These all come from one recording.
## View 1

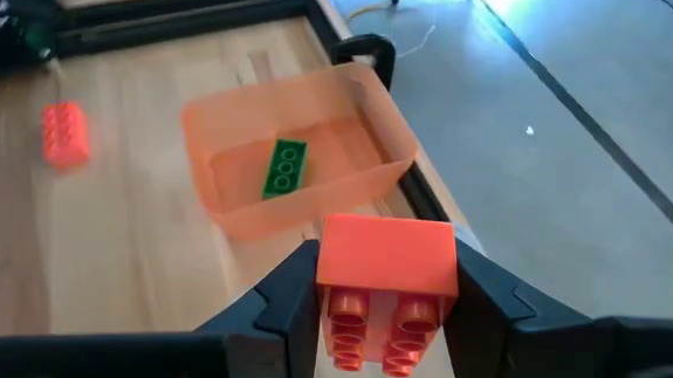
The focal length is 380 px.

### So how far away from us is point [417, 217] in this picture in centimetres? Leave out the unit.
36.0

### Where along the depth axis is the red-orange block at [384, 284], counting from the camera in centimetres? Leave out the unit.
8.3

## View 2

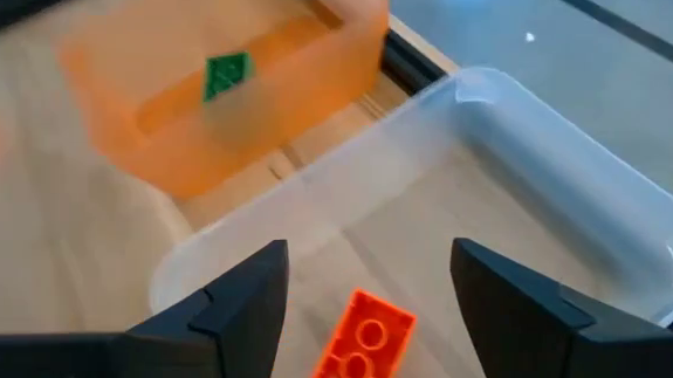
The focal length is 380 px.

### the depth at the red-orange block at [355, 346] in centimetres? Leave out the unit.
17.0

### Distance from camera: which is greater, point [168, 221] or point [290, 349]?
point [168, 221]

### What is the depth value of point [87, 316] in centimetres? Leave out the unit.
21.7

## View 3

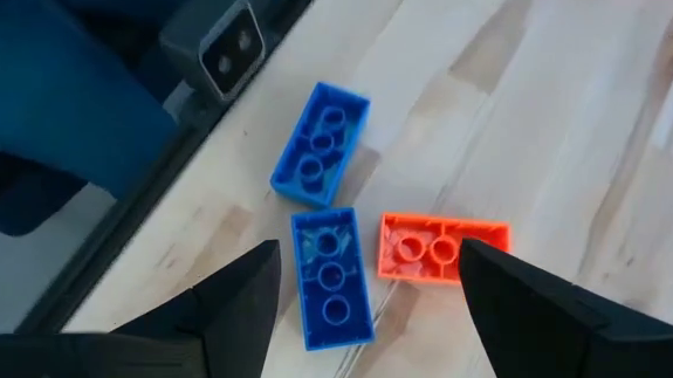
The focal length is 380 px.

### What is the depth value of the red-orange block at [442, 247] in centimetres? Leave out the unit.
19.2

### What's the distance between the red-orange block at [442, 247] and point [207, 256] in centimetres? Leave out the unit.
12.4

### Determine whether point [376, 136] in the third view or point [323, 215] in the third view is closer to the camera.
point [323, 215] in the third view

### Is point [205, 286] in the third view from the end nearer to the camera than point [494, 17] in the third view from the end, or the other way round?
point [205, 286] in the third view from the end

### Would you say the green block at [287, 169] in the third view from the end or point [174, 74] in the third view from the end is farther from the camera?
point [174, 74] in the third view from the end

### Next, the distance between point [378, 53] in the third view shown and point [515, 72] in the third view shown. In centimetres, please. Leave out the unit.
8.7

